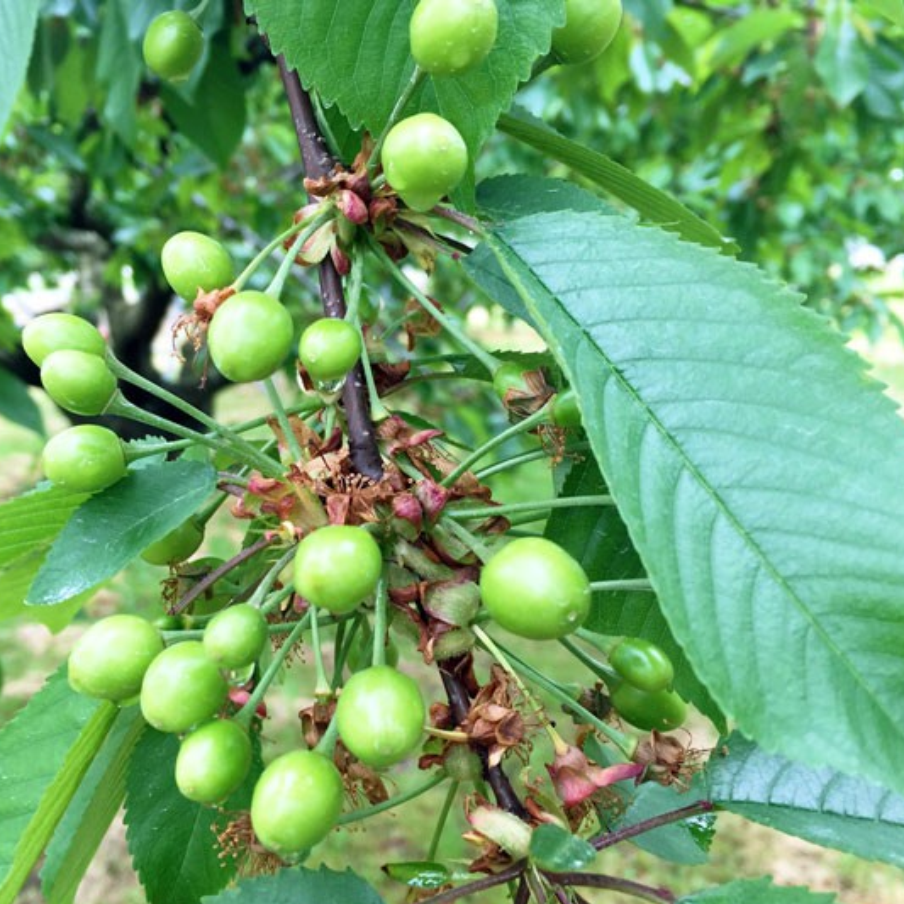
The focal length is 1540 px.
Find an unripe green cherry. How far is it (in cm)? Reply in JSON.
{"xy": [295, 803], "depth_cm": 20.1}
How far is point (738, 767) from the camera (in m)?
0.21
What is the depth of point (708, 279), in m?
0.20
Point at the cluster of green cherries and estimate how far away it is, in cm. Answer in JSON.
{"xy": [241, 628], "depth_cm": 21.0}
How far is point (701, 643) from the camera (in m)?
0.18
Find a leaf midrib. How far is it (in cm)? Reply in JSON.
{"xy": [697, 475], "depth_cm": 18.7}
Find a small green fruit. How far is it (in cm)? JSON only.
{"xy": [424, 160], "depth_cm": 21.0}
